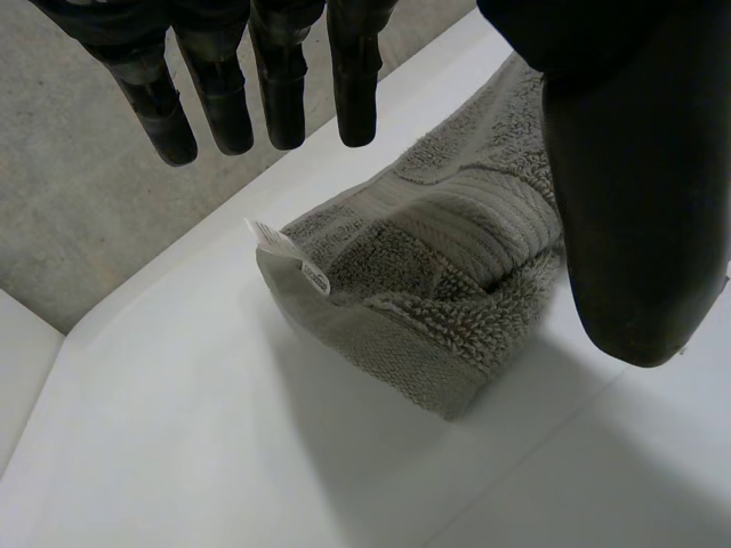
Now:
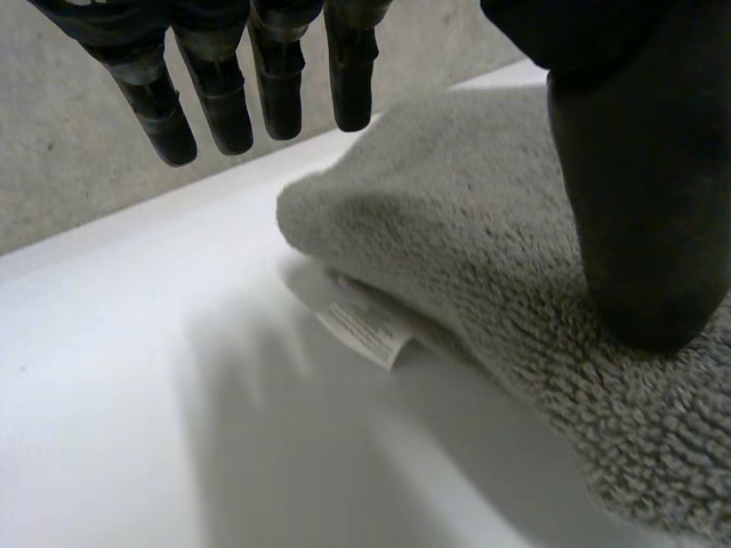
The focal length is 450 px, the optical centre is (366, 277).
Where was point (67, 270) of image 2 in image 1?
[301, 191]
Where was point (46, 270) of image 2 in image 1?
[276, 199]
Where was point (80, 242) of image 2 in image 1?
[287, 173]
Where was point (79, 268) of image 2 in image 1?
[313, 186]
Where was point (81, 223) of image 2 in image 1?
[270, 163]
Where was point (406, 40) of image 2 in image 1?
out of view
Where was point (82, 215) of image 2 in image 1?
[269, 155]
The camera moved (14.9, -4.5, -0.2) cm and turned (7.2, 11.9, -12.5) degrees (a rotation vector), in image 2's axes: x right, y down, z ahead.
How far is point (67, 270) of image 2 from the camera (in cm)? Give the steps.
Same point in image 1: (301, 191)
Lens distortion: small
Without the rotation = (301, 191) rotated by (-7.2, -11.9, 12.5) degrees = (219, 223)
Shift in x = 219 - 67 = 152 px
Pixels from centre = 219 - 366 = -147 px
Depth = (focal length * move right - pixels from centre * move ahead) / shift = (450 * 14.9 - (-147) * (-0.2)) / 152 = (6705 - 29.4) / 152 = 6675.6 / 152 = 43.9 cm
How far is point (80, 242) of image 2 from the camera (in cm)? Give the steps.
Same point in image 1: (287, 173)
Lens distortion: small
Without the rotation = (287, 173) rotated by (-7.2, -11.9, 12.5) degrees = (209, 202)
Shift in x = 209 - 80 = 129 px
Pixels from centre = 209 - 366 = -157 px
Depth = (focal length * move right - pixels from centre * move ahead) / shift = (450 * 14.9 - (-157) * (-0.2)) / 129 = (6705 - 31.4) / 129 = 6673.6 / 129 = 51.7 cm
